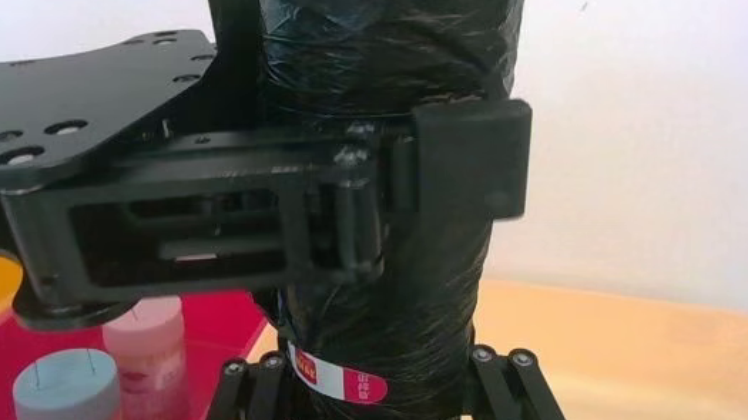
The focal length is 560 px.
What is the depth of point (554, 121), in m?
0.45
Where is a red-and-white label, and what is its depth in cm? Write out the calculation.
Pixel: (349, 385)
Edges: (292, 362), (384, 398)
Apparent span = sqrt((384 - 292)^2 + (398 - 362)^2) = 99 px
Real span ≈ 2.3 cm
Distance = focal length * real span / apparent span = 560 * 2.3 / 99 = 13.0 cm
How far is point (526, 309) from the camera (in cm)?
43.2
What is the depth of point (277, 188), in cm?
8.1
